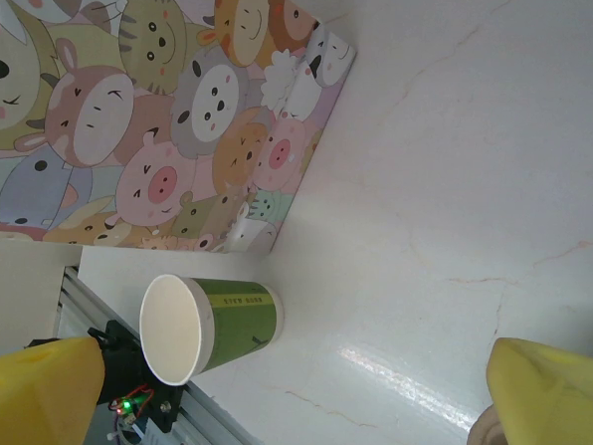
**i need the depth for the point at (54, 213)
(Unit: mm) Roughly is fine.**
215 millimetres.

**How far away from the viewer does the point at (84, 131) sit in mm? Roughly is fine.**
205 millimetres.

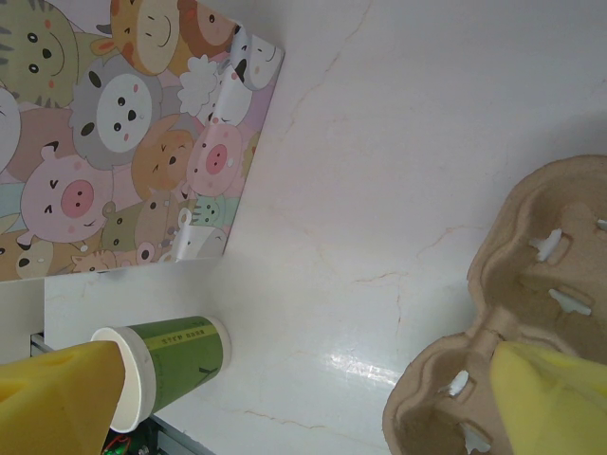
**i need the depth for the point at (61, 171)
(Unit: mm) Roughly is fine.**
230 millimetres.

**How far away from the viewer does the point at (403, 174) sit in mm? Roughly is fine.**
274 millimetres.

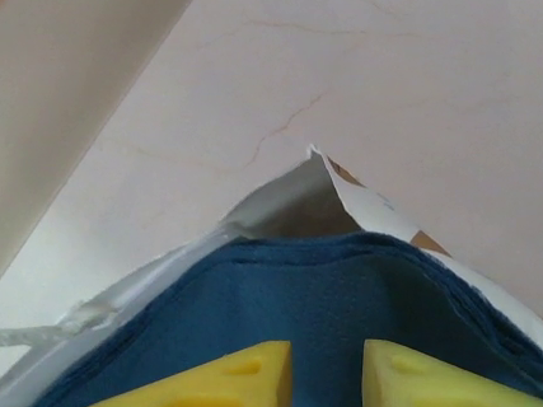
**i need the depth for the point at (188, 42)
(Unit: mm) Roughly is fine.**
522 millimetres.

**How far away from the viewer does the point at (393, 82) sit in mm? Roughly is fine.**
404 millimetres.

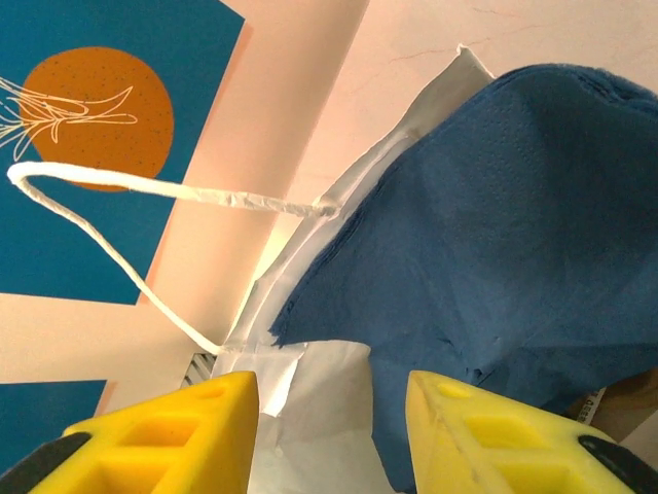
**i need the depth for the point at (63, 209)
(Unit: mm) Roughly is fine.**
462 millimetres.

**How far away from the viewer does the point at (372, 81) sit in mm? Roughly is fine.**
520 millimetres.

